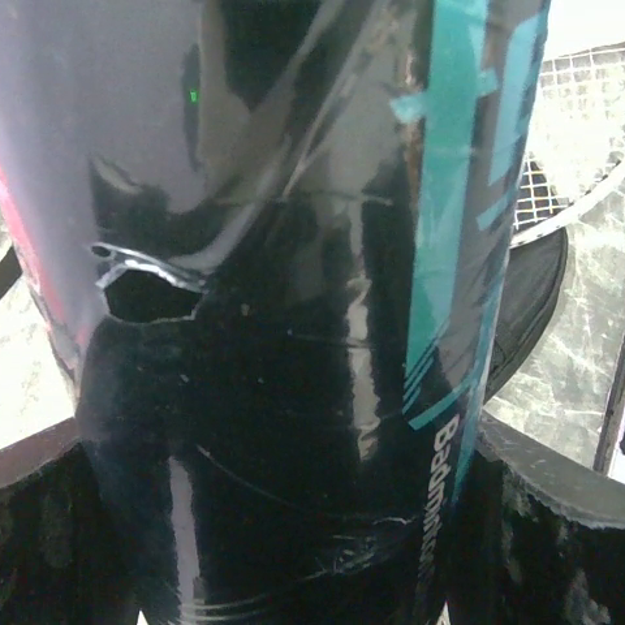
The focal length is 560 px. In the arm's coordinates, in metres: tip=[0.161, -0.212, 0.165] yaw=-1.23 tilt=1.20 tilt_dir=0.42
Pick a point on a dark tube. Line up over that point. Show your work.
Dark tube: at (253, 150)
Where the gripper would land: (299, 382)
Gap right in the picture ≈ 0.020 m (as if seen from straight overhead; perspective puts the point's pixel left of the landing spot)
Gap up in the picture ≈ 0.002 m
Picture right, in the arm's axes = (cos(yaw), sin(yaw)) = (cos(-1.23), sin(-1.23)) = (0.334, -0.942)
Picture up, in the arm's axes = (-sin(yaw), cos(yaw)) = (0.942, 0.334)
Move = gap right × picture right + gap up × picture up = 0.020 × (0.334, -0.942) + 0.002 × (0.942, 0.334) = (0.009, -0.018) m
Target = tip + move = (0.161, -0.212) + (0.009, -0.018) = (0.170, -0.230) m
Length of the move = √(0.009² + (-0.018)²) = 0.02012 m
Already lined up (within 0.02 m)? 0.02012 ≥ 0.02, so no
